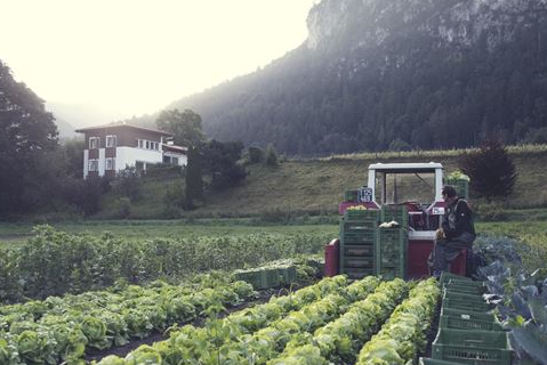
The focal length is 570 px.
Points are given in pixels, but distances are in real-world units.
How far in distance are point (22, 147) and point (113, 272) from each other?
4038 centimetres

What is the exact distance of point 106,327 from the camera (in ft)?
24.7

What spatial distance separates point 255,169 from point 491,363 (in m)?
49.7

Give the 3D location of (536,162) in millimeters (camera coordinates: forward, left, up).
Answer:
(45075, -21006, 1591)

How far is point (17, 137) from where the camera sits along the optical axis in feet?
164

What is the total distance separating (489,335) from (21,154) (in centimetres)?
4956

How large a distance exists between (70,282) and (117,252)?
54.8 inches

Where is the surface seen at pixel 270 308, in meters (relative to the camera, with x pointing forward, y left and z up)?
(7.86, 0.05, -1.77)

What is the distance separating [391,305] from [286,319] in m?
2.57

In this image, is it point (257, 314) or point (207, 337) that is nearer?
point (207, 337)

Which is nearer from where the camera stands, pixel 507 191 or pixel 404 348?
pixel 404 348

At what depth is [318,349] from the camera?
5.49 m

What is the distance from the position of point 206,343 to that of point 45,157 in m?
47.6

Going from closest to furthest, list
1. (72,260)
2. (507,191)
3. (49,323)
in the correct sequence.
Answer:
(49,323)
(72,260)
(507,191)

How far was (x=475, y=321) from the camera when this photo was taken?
627 centimetres

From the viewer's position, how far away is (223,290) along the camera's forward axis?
10186 mm

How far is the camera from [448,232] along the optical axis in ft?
35.6

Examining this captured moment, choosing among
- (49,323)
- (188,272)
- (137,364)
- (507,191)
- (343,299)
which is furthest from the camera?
(507,191)

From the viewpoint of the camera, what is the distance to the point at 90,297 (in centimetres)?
974

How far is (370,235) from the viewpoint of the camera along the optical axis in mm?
12324

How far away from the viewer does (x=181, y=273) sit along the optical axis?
51.9 feet

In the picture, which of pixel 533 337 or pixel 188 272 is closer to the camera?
pixel 533 337

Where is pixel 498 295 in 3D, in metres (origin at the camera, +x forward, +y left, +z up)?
(7.29, -2.93, -1.48)
